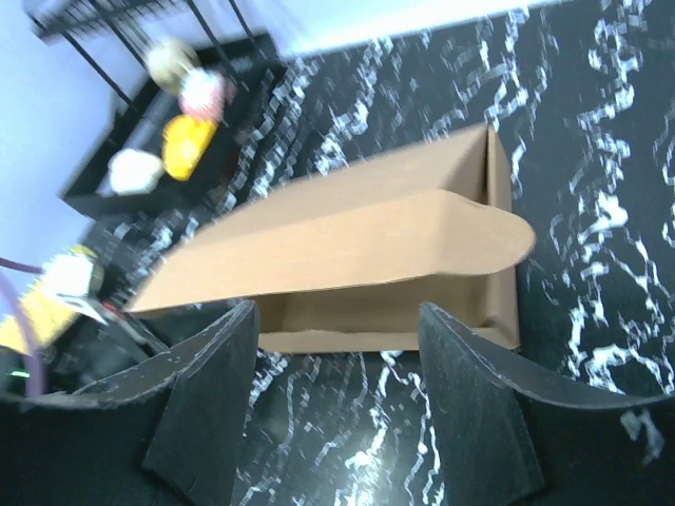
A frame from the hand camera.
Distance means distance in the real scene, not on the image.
Prompt: What's the length of the vector from the point at x=608, y=238 to the point at x=514, y=416?
Response: about 14.7 inches

Prompt: Between the point at x=635, y=439 and the point at x=514, y=416, which is further from where the shot was taken?
Response: the point at x=514, y=416

Prompt: Distance of the point at x=635, y=439 relative to the point at x=450, y=322?
Response: about 3.0 inches

